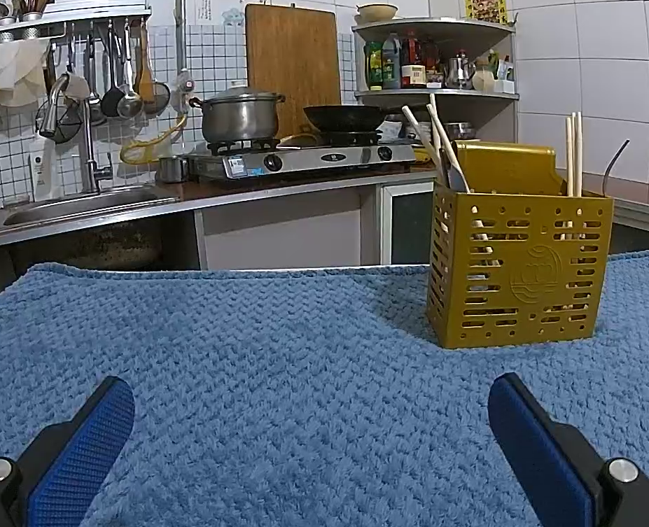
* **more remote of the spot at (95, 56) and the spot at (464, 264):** the spot at (95, 56)
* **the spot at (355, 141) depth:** 4.9 feet
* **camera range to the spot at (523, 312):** 1.1 feet
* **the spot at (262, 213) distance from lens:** 4.0 feet
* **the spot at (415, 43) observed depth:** 5.6 feet
